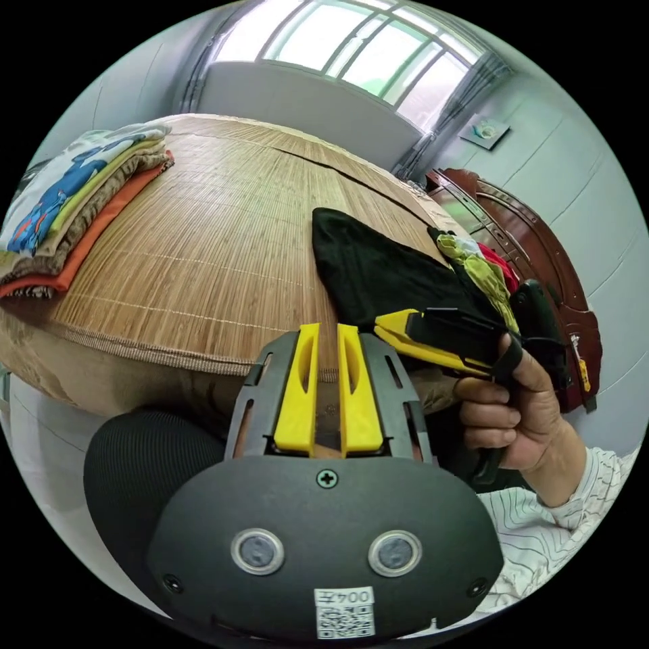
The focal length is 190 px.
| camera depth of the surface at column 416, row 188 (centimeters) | 150 |
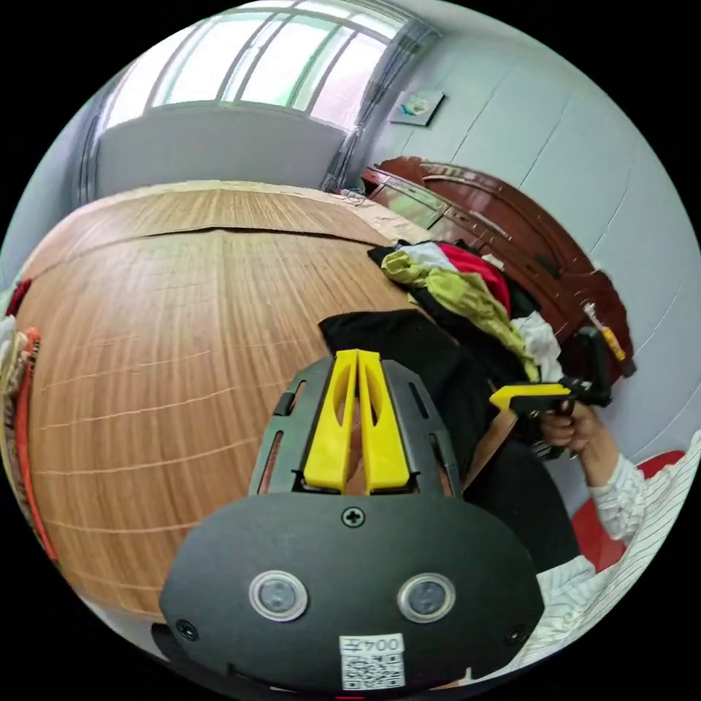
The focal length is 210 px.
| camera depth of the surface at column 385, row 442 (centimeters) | 7 |
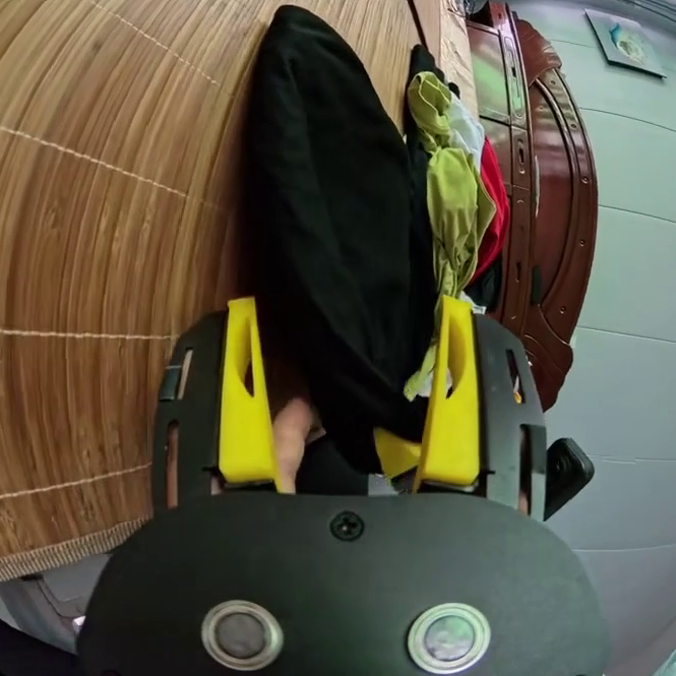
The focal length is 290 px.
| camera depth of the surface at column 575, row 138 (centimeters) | 91 |
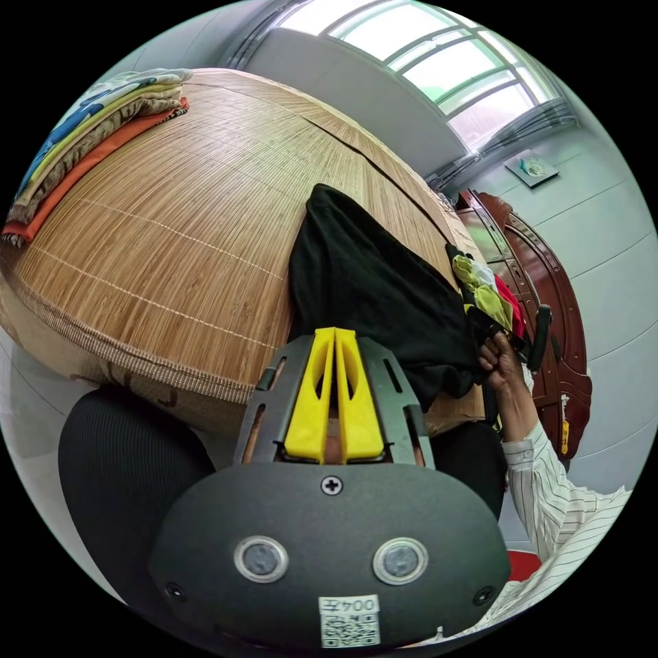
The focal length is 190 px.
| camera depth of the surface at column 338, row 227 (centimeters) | 25 |
